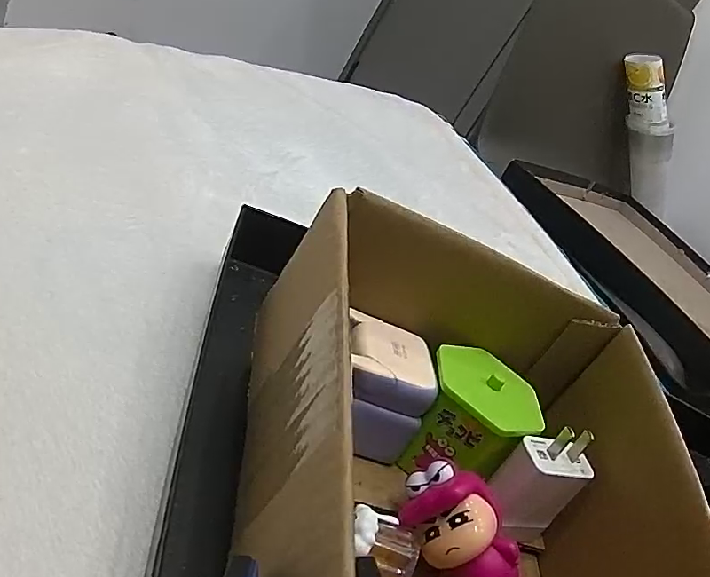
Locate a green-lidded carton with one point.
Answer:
[470,400]

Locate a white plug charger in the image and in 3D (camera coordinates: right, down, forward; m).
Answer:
(546,476), at (0.077, 0.072, 0.250)

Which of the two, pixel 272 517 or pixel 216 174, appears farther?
pixel 216 174

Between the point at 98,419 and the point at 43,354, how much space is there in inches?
1.58

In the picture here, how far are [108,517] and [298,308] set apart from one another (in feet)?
0.33

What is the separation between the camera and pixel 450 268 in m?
0.28

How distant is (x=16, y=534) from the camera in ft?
0.63

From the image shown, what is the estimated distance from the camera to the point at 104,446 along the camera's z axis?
0.24m

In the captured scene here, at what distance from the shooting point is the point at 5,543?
188 mm

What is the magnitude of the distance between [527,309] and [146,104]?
331 millimetres

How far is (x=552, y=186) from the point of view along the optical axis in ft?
2.77

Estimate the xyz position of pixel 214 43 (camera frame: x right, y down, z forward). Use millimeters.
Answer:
(-333, -622, 1552)

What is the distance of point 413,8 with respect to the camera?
1.58 m

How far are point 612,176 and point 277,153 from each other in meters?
0.71

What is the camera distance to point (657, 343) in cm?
63.2

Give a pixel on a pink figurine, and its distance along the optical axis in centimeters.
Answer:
(457, 538), 22.8 centimeters

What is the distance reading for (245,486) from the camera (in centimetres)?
21.0

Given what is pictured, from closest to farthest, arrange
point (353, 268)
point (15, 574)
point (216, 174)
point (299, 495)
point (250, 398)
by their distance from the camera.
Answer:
point (299, 495)
point (15, 574)
point (250, 398)
point (353, 268)
point (216, 174)

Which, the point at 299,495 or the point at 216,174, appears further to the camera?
the point at 216,174

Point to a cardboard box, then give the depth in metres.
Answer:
[306,445], 0.170 metres

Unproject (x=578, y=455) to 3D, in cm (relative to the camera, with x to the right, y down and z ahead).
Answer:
(9.4, 6.6, 25.9)
